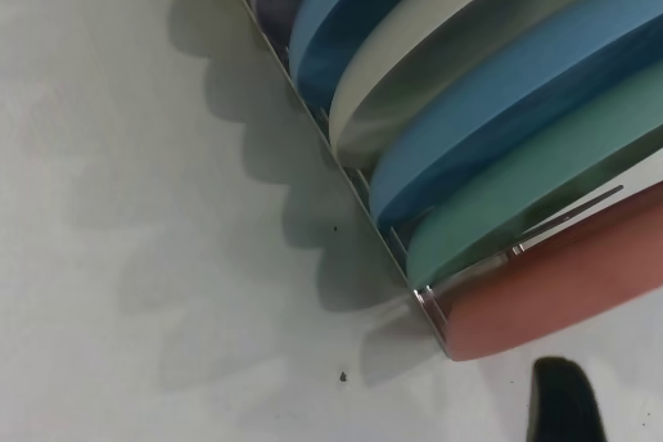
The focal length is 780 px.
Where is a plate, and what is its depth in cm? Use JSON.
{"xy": [646, 17], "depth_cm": 28.8}
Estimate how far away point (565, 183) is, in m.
0.290
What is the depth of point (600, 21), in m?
0.288
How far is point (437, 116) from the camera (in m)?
0.310
